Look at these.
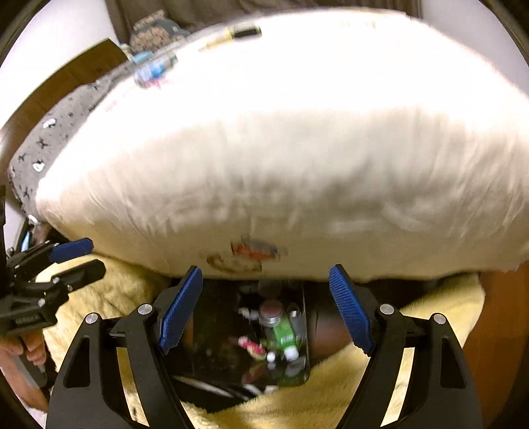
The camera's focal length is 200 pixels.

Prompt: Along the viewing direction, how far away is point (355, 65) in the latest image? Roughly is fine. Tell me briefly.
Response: 4 inches or so.

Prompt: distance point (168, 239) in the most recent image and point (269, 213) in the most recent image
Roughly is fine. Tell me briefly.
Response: Roughly 5 inches in a straight line.

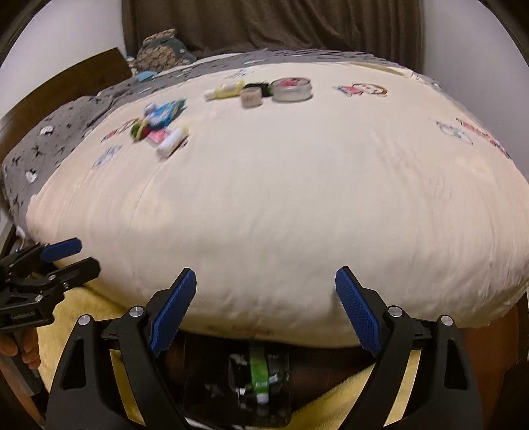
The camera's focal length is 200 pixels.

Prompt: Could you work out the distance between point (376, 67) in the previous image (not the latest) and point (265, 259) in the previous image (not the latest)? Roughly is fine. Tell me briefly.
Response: Best guess: 8 inches.

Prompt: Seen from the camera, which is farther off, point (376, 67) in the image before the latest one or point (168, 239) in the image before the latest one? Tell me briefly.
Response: That's point (168, 239) in the image before the latest one.

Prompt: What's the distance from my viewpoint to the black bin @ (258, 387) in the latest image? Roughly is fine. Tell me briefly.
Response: 14 inches or so.

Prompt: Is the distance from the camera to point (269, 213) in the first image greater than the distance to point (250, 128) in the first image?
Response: yes

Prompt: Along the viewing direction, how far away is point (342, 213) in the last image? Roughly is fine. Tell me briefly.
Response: 5 inches, roughly.

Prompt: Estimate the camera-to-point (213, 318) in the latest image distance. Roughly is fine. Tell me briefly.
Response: Point (213, 318) in the latest image sits about 7 inches away.

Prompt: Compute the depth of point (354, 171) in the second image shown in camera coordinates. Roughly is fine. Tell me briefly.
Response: About 6 inches from the camera.

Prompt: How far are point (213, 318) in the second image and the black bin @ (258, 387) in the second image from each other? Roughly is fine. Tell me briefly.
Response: Estimated: 15 inches.

